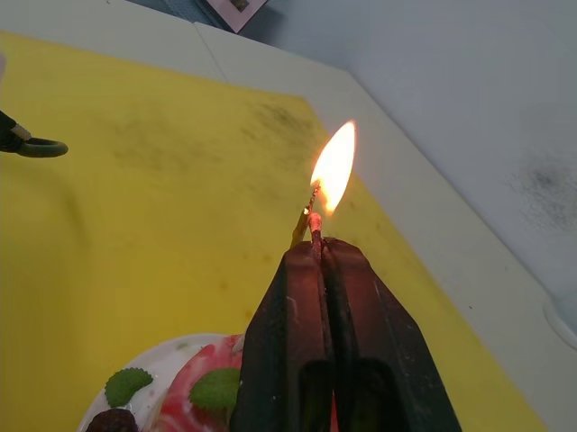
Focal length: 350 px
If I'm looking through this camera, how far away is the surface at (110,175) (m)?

About 0.259 meters from the camera.

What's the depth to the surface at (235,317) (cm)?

22.6 centimeters.

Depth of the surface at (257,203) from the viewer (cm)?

31.8 centimeters, roughly.

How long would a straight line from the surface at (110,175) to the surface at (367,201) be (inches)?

That's roughly 10.8 inches.

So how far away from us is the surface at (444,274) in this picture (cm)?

The camera is 41.4 centimeters from the surface at (444,274).

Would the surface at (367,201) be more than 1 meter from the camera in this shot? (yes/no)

No

